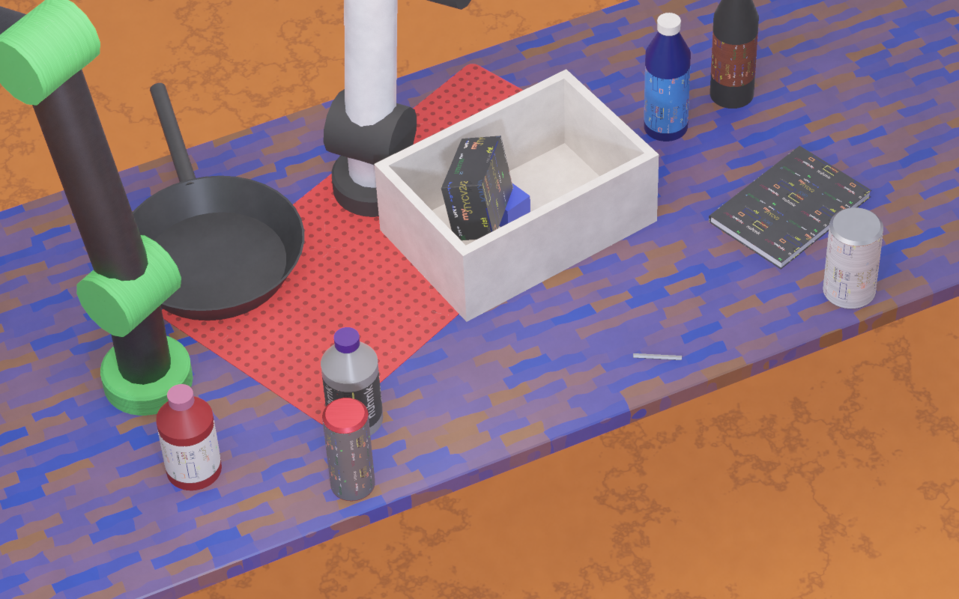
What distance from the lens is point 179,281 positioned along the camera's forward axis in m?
2.957

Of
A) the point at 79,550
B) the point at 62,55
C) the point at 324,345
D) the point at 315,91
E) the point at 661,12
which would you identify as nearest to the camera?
the point at 62,55

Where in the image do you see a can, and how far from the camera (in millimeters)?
(852,257), 3053 millimeters

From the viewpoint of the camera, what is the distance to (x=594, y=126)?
324.2cm

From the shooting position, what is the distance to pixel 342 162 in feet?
10.774

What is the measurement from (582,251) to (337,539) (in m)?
0.714

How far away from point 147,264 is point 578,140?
26.25 inches

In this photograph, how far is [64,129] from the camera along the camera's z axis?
275.9 centimetres

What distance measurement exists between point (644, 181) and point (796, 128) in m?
0.293

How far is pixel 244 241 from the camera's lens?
3.234 meters

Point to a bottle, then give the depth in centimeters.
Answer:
(667,81), 326.4 centimeters

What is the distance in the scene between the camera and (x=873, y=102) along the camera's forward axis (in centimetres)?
338.1

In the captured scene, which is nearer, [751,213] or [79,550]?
[79,550]

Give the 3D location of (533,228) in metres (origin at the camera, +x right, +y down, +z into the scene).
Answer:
(0.067, -0.088, 3.094)

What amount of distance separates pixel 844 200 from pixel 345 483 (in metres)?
0.789

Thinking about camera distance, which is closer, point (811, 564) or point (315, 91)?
point (811, 564)

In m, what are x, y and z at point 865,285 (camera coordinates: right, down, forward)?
(0.480, -0.017, 3.094)

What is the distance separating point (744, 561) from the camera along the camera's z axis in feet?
11.832

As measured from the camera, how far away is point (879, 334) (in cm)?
389.5
